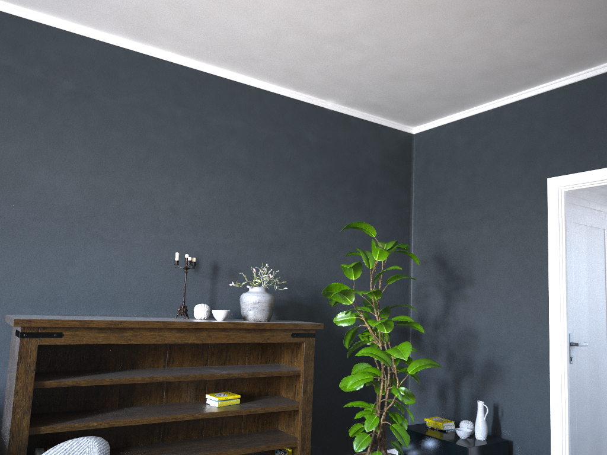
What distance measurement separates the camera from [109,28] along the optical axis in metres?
3.37

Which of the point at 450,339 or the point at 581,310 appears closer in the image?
the point at 581,310

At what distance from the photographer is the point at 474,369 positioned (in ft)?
13.7

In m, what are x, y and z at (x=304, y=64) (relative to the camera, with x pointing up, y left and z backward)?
(1.23, -0.01, -3.77)

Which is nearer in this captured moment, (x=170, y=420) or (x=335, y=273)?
(x=170, y=420)

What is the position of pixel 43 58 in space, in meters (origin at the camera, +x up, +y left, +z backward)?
(1.09, 1.60, -3.23)

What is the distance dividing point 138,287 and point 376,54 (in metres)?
2.22

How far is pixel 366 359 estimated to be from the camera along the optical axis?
14.7 feet

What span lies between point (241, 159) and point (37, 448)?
227cm

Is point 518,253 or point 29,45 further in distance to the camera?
point 518,253

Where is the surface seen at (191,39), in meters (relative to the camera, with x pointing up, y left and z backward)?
(1.30, 0.74, -3.47)

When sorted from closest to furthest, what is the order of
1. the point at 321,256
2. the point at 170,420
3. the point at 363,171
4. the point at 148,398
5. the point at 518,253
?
the point at 170,420 < the point at 148,398 < the point at 518,253 < the point at 321,256 < the point at 363,171

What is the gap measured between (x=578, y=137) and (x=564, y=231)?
2.17 ft

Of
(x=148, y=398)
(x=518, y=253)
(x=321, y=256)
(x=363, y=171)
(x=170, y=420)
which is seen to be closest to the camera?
(x=170, y=420)

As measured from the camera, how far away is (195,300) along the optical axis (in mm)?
3657

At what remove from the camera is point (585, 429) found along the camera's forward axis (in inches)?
149

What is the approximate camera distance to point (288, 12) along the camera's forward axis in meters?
3.09

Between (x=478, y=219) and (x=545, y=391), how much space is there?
1394mm

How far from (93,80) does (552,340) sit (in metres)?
3.54

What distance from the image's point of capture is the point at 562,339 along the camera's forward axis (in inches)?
141

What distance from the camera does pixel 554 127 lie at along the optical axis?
12.6 feet

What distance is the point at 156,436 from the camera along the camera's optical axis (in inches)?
133

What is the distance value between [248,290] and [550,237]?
2205mm
